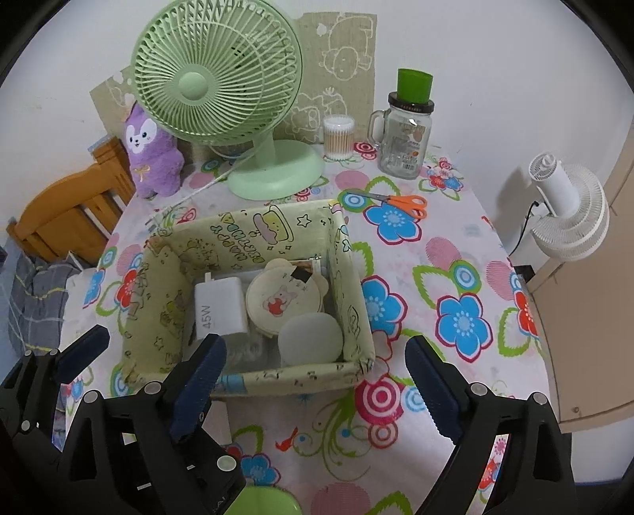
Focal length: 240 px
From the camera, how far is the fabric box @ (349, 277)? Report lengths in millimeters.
175 millimeters.

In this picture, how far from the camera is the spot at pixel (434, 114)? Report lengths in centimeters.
39.7 centimeters.

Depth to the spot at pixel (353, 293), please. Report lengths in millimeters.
168 millimeters.

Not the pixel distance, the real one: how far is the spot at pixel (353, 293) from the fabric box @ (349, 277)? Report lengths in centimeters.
1.3 centimeters.

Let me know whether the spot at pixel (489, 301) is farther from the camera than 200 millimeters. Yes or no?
Yes.

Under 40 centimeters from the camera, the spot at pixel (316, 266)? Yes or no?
Yes.

